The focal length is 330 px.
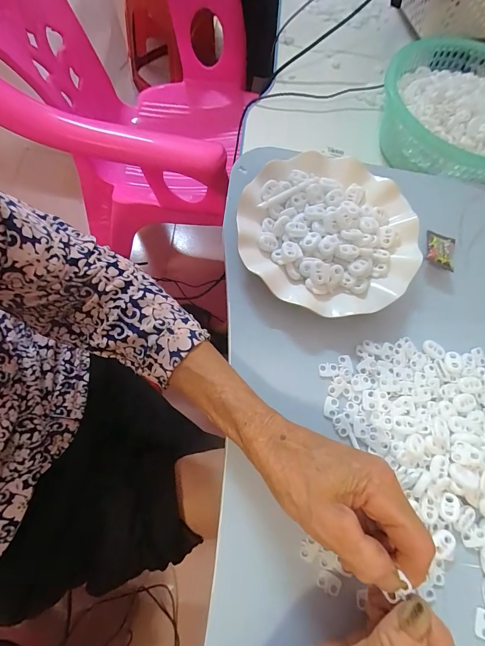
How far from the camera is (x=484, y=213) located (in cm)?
38.1

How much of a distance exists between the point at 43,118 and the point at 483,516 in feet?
2.256

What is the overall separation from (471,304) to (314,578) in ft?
0.987

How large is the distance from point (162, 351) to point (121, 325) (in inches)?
1.72

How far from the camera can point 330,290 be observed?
0.314 meters

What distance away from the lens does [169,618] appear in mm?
796

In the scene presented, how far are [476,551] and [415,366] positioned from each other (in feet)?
0.497

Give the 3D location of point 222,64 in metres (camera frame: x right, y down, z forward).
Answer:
(-0.052, -0.682, 0.865)

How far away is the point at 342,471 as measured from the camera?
19.8 centimetres

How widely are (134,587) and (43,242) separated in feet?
2.753

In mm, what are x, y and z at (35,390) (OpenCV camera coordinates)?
(-212, 70, 335)

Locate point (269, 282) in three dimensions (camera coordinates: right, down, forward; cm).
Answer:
(2.5, -3.7, 30.0)

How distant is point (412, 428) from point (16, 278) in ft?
1.112

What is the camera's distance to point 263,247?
0.318 m

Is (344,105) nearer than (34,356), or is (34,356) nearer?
(34,356)

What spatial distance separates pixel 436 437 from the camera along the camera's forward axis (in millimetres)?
275

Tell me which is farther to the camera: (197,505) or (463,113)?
(463,113)

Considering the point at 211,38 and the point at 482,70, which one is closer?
the point at 482,70

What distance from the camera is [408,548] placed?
19.0 cm

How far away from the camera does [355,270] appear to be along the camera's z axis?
0.313 metres

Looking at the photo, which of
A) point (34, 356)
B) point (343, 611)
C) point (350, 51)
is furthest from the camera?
point (350, 51)

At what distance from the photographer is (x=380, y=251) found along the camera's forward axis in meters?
0.330

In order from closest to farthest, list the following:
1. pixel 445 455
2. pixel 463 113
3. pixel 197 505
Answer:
pixel 445 455, pixel 197 505, pixel 463 113
